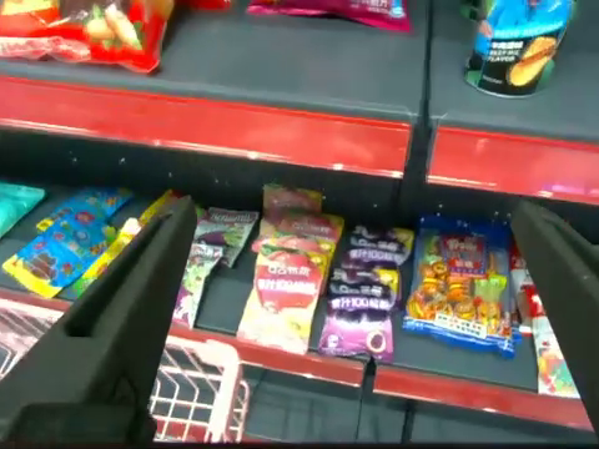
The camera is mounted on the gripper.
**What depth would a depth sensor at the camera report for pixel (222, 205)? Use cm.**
83.5 centimetres

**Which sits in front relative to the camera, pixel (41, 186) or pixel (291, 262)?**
Pixel (291, 262)

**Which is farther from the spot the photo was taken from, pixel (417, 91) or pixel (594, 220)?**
Pixel (594, 220)

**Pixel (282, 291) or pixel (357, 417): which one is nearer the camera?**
Pixel (282, 291)

